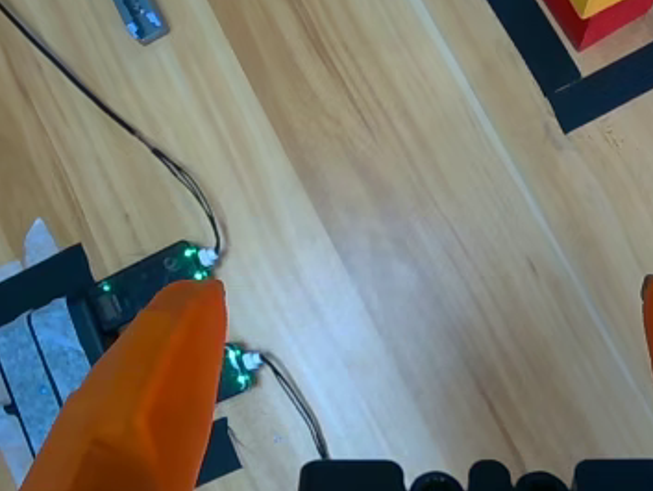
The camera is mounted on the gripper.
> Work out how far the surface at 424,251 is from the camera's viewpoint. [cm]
33.3 centimetres
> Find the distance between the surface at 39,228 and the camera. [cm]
36.9 centimetres
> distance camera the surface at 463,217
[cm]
33.2 centimetres
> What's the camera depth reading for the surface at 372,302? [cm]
33.5 centimetres
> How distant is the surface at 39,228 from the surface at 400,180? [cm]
17.8 centimetres
